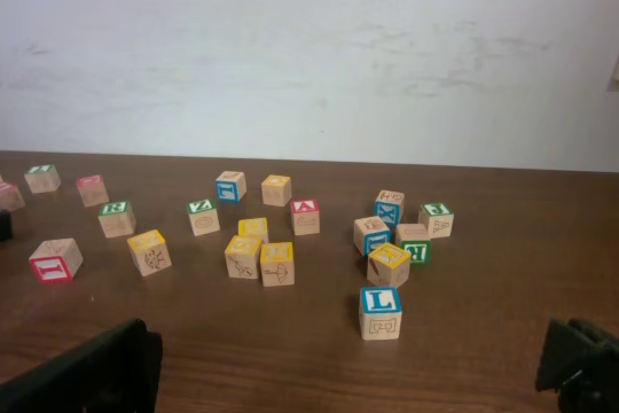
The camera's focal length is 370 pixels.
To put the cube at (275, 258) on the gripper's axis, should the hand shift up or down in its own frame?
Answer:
down
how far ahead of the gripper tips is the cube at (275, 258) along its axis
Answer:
approximately 22.9 cm
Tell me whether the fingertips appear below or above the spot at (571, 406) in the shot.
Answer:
above
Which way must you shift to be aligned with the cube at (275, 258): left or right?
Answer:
left
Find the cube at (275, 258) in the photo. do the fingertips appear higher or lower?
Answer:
lower
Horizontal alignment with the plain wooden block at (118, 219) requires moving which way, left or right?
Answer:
left
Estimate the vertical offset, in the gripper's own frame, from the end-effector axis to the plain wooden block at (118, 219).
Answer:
down: 12.4 cm
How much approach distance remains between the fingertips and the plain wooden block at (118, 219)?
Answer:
approximately 31.3 cm
